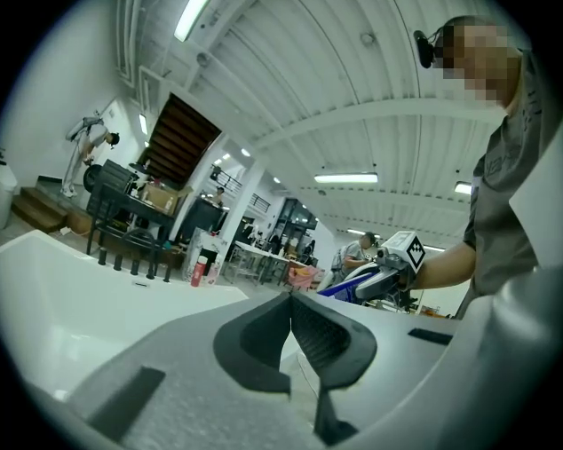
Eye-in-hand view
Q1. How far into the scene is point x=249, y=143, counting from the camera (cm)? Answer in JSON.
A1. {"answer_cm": 248}

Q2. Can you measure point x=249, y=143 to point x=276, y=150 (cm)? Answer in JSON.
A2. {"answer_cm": 58}

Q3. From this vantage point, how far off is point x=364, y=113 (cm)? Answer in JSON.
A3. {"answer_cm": 111}

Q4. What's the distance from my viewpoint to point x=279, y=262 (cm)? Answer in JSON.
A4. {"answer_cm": 361}

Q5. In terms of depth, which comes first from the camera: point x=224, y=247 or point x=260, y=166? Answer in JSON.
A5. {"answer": "point x=224, y=247"}

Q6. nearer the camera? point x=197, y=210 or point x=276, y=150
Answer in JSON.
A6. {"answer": "point x=197, y=210"}

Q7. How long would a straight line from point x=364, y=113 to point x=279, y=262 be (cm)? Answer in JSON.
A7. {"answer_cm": 355}

